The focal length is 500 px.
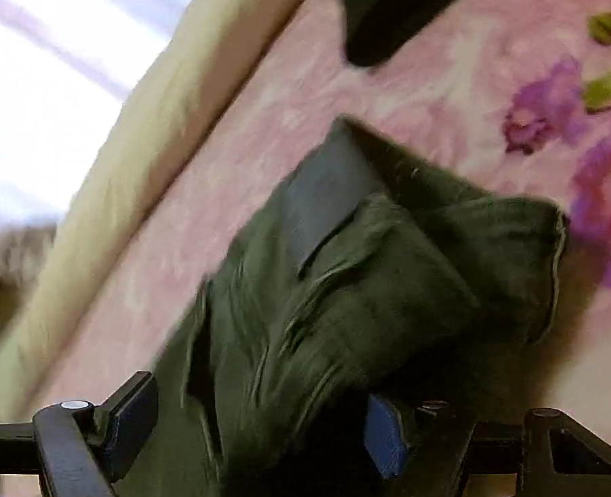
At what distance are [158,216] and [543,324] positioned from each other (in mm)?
701

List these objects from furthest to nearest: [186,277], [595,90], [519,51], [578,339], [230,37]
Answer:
[230,37] → [186,277] → [519,51] → [595,90] → [578,339]

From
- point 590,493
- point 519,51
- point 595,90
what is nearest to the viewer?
point 590,493

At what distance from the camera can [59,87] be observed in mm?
1801

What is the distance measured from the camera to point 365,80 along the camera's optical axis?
40.0 cm

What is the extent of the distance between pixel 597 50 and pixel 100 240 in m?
0.78

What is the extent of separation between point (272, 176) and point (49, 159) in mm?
1768

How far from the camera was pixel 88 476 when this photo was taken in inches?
2.61

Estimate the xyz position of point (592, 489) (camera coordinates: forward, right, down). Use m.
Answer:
(0.063, 0.045, 0.036)

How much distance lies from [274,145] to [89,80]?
5.425 ft

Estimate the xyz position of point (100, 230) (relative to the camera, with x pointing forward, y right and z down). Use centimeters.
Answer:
(81.1, -34.3, -3.2)

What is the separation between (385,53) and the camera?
385mm

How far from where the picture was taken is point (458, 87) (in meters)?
0.28

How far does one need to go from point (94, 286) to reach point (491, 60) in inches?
29.52

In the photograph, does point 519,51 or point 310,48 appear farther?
point 310,48

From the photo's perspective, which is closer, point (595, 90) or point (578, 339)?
point (578, 339)

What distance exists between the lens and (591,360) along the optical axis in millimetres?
142

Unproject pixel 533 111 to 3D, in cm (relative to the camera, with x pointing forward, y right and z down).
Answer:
(22.2, 11.0, -6.5)

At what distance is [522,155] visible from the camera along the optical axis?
0.21 metres

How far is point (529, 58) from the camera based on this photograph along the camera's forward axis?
9.47 inches

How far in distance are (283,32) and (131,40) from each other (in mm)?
1342

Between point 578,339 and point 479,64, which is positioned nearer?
point 578,339

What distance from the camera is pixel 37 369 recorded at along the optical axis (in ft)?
2.78
